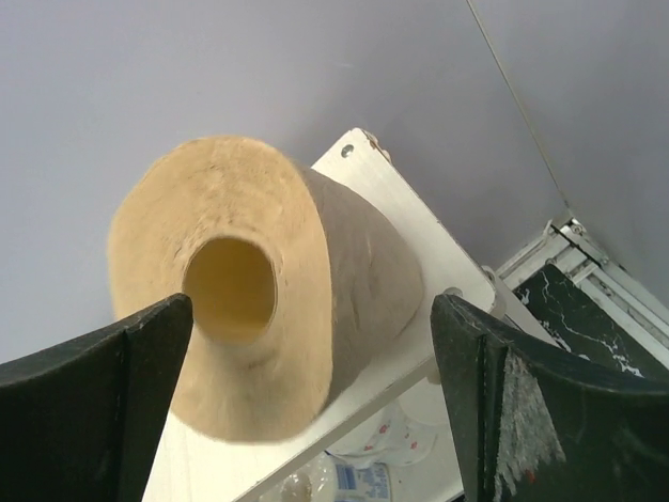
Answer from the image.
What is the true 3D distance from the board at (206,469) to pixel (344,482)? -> around 185 millimeters
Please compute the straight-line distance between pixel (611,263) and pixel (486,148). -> around 236 millimeters
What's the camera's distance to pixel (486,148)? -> around 438 millimeters
